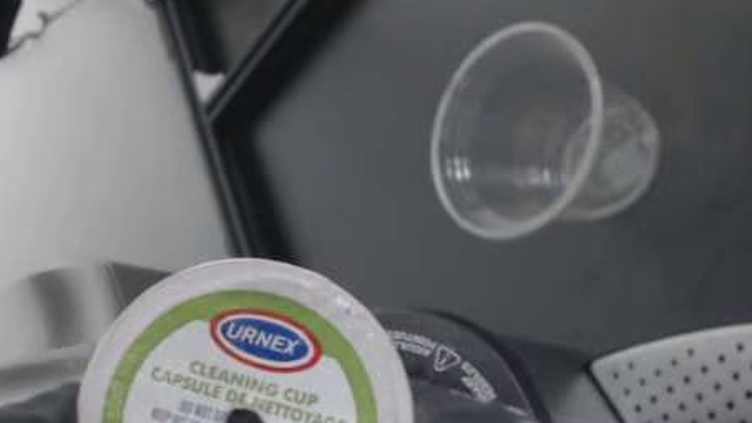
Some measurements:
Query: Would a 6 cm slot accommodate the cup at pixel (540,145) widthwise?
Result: no
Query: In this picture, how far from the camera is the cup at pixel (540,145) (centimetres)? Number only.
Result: 51.9
